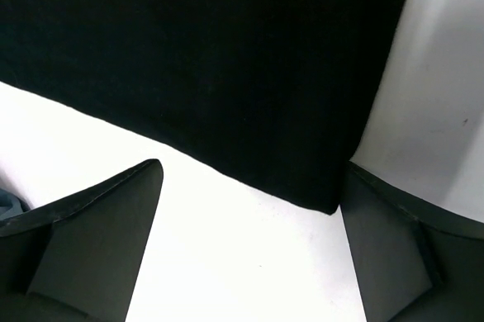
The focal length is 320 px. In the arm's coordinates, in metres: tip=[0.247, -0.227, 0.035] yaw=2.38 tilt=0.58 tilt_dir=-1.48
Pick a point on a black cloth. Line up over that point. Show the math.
Black cloth: pixel (215, 41)
Where the gripper would land: (262, 151)
Gap right in the image ≈ -0.021 m
Gap up in the image ≈ 0.053 m
Image right, in the arm's axes = (cos(yaw), sin(yaw)) = (cos(2.38), sin(2.38)) = (-0.724, 0.690)
Image up, in the arm's axes = (-sin(yaw), cos(yaw)) = (-0.690, -0.724)
Move = gap right × image right + gap up × image up = -0.021 × (-0.724, 0.690) + 0.053 × (-0.690, -0.724) = (-0.021, -0.053) m
Goal = tip + move = (0.247, -0.227) + (-0.021, -0.053) = (0.226, -0.280) m
Length of the move = √((-0.021)² + (-0.053)²) = 0.057 m
Lined up before the move (within 0.02 m)? 0.057 ≥ 0.02, so no
